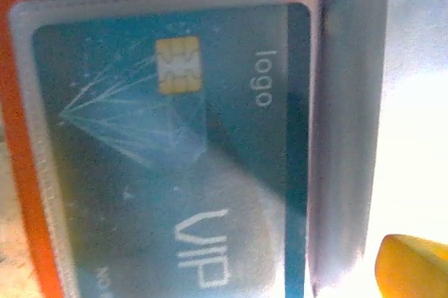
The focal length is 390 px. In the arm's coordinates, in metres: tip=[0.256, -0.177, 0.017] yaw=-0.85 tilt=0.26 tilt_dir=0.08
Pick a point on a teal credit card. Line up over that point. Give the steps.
Teal credit card: pixel (178, 111)
Where the gripper would land: (179, 249)
Offset right in the picture ≈ -0.001 m
Offset up in the picture ≈ 0.037 m
Picture right, in the arm's axes = (cos(yaw), sin(yaw)) = (cos(-0.85), sin(-0.85)) = (0.660, -0.751)
Picture up, in the arm's axes = (-sin(yaw), cos(yaw)) = (0.751, 0.660)
Move = offset right × picture right + offset up × picture up = -0.001 × (0.660, -0.751) + 0.037 × (0.751, 0.660) = (0.027, 0.025) m
New position = tip + move = (0.256, -0.177) + (0.027, 0.025) = (0.283, -0.152) m
Length of the move = √(0.027² + 0.025²) = 0.037 m
Lined up to begin with (within 0.02 m)? 0.037 ≥ 0.02, so no
